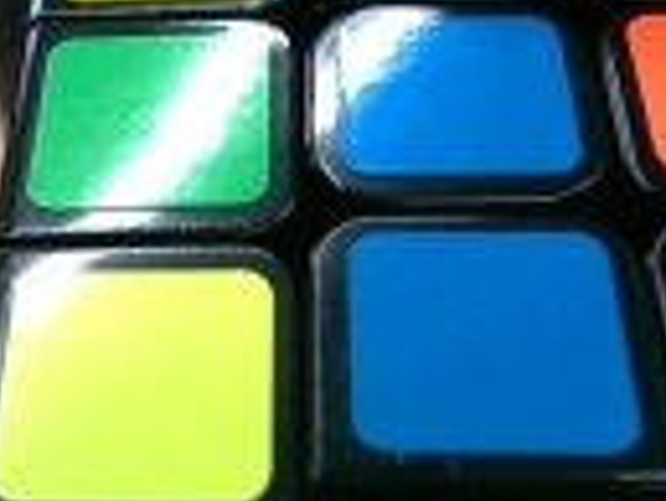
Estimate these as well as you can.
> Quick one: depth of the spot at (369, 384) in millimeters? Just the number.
67
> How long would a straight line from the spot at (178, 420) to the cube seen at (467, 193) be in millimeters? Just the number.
25
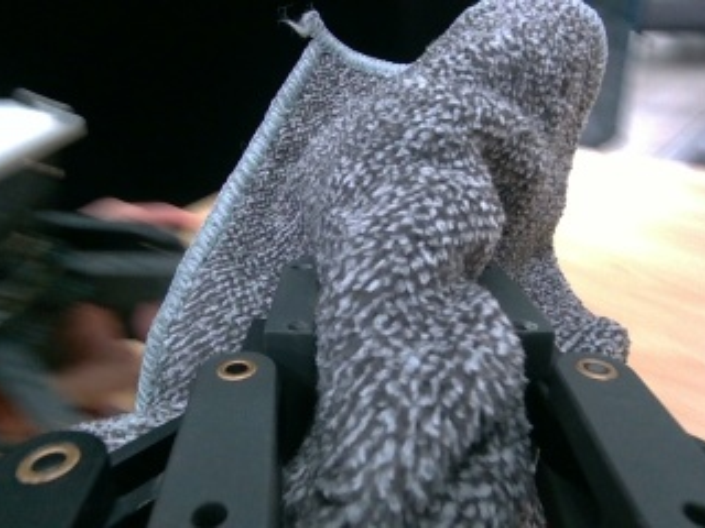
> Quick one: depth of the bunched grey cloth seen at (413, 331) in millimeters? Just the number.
72
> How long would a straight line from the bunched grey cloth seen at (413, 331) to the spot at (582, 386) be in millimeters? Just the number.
26
